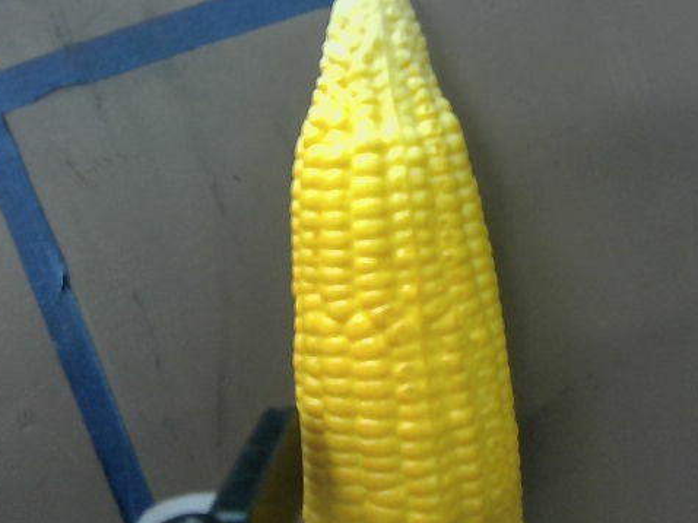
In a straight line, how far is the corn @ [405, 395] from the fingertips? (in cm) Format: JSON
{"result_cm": 3.7}
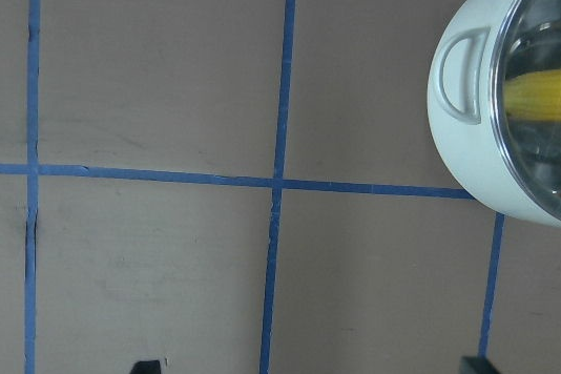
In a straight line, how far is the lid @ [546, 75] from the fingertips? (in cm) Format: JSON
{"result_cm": 38.4}
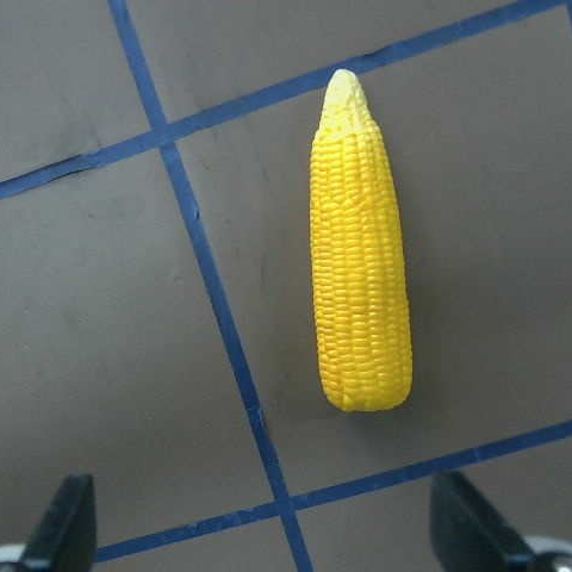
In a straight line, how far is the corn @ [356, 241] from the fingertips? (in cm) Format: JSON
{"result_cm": 15.8}
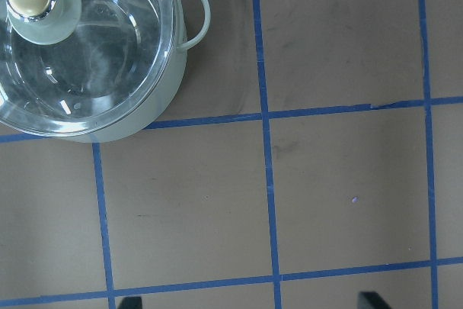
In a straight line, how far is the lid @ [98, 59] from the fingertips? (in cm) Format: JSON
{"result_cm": 38.0}
